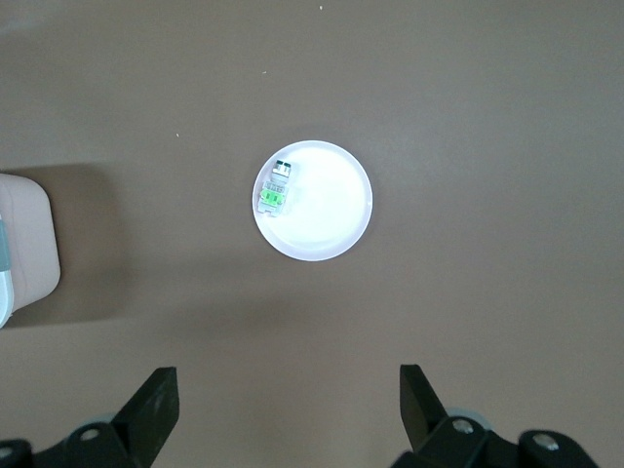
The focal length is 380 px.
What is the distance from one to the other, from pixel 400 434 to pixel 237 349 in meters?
0.308

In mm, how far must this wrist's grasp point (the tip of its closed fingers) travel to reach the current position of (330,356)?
478

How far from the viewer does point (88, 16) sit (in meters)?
0.576

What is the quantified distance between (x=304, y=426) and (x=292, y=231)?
0.331m

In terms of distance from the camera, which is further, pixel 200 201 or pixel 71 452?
pixel 200 201

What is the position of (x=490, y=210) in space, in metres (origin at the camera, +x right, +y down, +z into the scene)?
(0.277, -0.040, 0.589)

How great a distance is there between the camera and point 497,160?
1.908 feet

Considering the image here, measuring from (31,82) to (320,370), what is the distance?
0.651 metres

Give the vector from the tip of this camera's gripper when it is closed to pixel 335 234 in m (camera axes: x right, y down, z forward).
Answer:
(0.045, -0.062, 0.430)

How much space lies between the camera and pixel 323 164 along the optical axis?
58.4 cm

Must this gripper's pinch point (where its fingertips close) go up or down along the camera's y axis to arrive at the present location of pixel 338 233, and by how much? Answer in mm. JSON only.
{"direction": "up", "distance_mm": 63}

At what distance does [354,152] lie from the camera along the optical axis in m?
0.586

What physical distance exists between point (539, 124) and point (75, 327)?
81.4 centimetres

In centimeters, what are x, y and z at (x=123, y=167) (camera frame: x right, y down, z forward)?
(-30.4, -10.9, 59.7)

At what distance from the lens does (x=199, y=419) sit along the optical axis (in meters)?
0.636

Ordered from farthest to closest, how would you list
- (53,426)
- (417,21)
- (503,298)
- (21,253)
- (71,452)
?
1. (53,426)
2. (503,298)
3. (417,21)
4. (21,253)
5. (71,452)

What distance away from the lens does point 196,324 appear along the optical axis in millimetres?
620

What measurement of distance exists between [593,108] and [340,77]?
38.9 cm

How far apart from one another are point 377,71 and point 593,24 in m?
0.326

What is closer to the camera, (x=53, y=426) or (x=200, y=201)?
(x=200, y=201)

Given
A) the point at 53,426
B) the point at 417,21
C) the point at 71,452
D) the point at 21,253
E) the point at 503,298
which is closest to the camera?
the point at 71,452

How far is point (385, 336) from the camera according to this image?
2.013ft

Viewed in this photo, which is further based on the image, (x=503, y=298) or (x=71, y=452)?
(x=503, y=298)

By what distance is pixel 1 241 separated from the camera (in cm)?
45.7

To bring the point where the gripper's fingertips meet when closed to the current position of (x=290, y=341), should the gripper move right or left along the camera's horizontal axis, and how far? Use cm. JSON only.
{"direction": "left", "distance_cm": 2.9}

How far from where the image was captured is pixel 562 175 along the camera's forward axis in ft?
1.907

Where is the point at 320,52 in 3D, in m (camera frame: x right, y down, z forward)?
(0.009, -0.280, 0.573)
